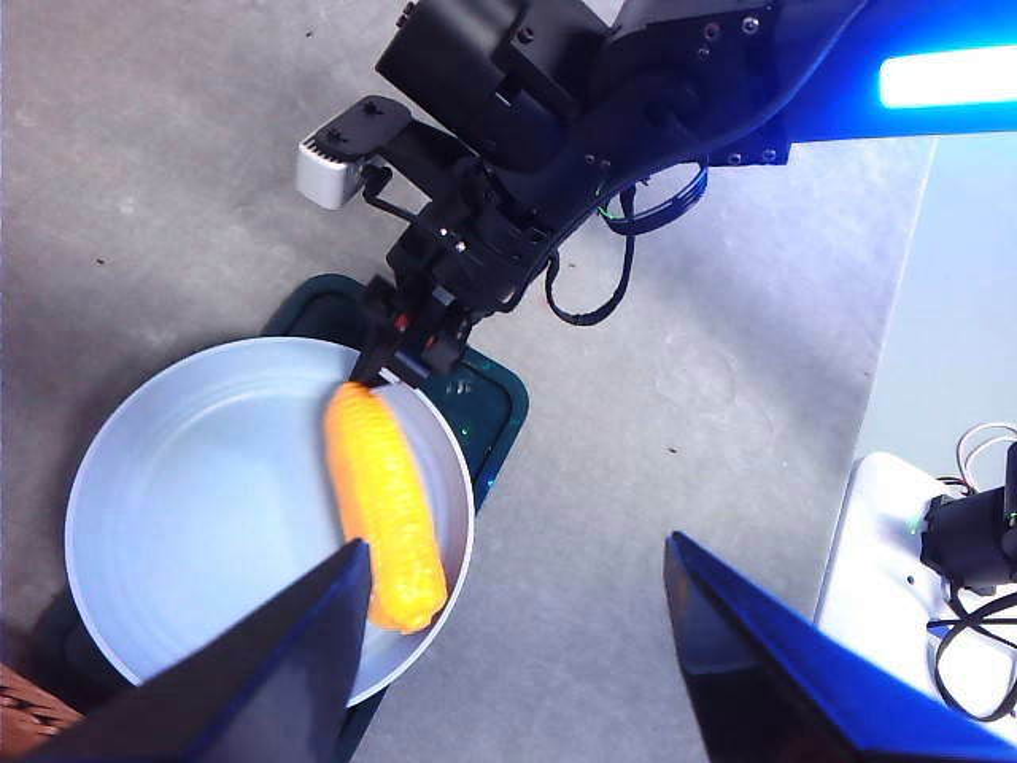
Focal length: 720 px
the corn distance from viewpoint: 0.381 m.
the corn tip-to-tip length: 0.144 m.
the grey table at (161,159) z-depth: 0.472 m.
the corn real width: 0.048 m.
